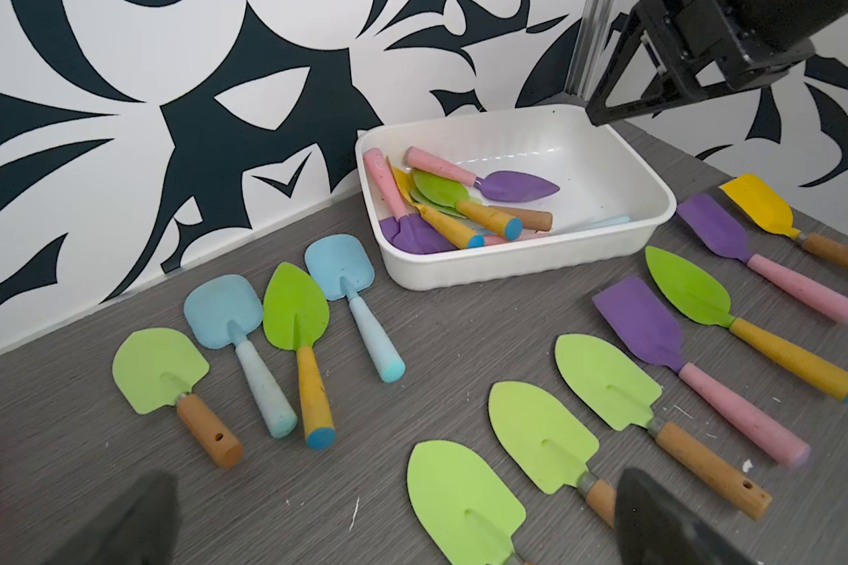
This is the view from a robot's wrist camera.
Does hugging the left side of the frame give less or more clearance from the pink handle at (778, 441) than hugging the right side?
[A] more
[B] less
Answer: A
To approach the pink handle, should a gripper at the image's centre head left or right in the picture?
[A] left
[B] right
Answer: B
